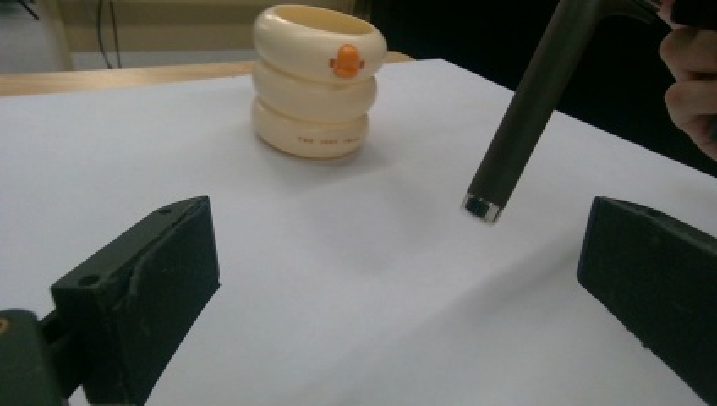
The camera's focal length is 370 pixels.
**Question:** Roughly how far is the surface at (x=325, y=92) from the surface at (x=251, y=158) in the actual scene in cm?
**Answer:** 8.0 centimeters

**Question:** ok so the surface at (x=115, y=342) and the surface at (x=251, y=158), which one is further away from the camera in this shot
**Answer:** the surface at (x=251, y=158)

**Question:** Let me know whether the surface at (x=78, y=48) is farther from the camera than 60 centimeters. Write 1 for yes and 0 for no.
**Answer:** 1

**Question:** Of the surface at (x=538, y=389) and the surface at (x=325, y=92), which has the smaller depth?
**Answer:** the surface at (x=538, y=389)

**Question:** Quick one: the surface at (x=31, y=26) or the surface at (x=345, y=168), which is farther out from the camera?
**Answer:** the surface at (x=31, y=26)

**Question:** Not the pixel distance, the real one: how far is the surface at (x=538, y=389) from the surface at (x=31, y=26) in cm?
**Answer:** 297.2 centimeters

